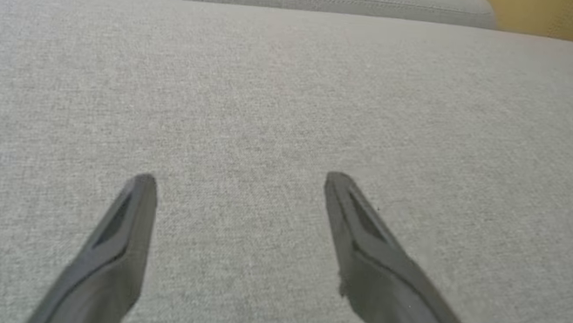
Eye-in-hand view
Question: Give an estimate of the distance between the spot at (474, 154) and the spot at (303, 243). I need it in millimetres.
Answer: Around 127mm

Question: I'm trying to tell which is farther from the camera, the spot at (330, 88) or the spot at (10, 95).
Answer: The spot at (330, 88)

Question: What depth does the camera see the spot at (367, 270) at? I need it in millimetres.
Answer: Around 82mm

